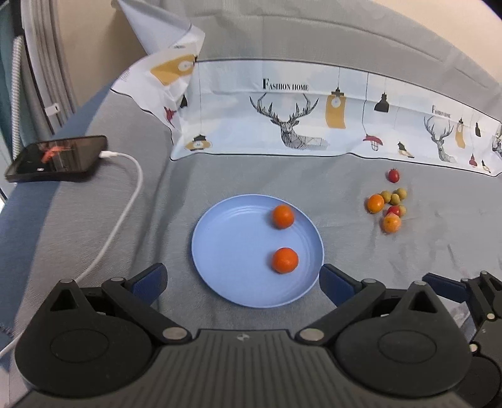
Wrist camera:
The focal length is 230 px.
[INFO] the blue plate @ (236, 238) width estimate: 0.196 m
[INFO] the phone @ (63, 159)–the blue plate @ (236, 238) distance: 0.274 m
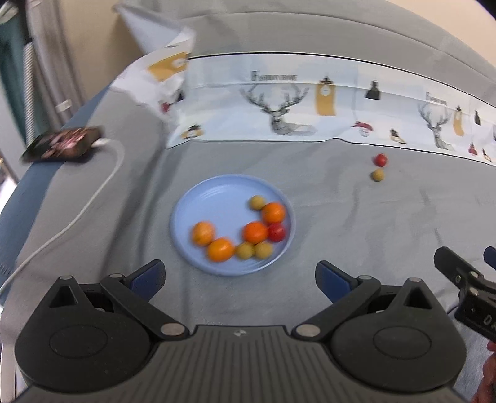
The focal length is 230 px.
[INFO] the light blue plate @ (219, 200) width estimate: 0.199 m
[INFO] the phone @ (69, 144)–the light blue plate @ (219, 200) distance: 0.276 m
